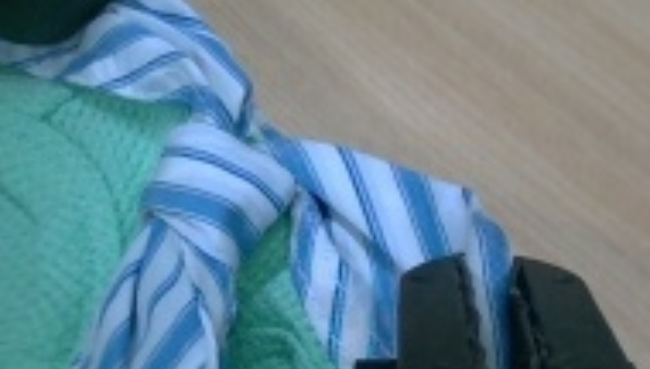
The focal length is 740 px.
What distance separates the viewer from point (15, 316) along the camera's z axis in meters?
0.13

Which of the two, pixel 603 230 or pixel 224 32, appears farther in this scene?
pixel 224 32

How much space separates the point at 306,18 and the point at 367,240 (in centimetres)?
9.9

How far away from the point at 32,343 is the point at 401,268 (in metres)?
0.07

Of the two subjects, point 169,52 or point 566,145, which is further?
point 566,145

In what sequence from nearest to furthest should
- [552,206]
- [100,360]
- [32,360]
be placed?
[100,360] < [32,360] < [552,206]

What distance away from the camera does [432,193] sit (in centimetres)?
9.7

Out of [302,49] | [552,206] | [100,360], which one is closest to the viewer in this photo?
[100,360]

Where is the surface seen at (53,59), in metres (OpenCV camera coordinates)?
(-0.047, -0.021, 0.142)

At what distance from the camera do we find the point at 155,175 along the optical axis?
0.361 feet

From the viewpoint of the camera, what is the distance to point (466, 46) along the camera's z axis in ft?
0.58

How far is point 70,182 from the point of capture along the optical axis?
0.452 feet

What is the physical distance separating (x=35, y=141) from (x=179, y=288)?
0.185 feet

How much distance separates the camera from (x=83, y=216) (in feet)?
0.44

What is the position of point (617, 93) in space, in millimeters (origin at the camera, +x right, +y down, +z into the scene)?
(67, -21, 165)

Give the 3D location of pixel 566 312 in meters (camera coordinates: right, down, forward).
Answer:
(0.029, 0.015, 0.084)

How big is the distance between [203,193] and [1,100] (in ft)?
0.21

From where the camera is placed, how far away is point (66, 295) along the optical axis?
13.2 cm

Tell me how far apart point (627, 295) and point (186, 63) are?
0.09m

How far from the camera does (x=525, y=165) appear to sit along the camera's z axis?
16.0 centimetres

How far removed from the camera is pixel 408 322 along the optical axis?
83 millimetres

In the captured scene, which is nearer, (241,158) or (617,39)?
(241,158)

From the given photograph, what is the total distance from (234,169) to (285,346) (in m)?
0.03
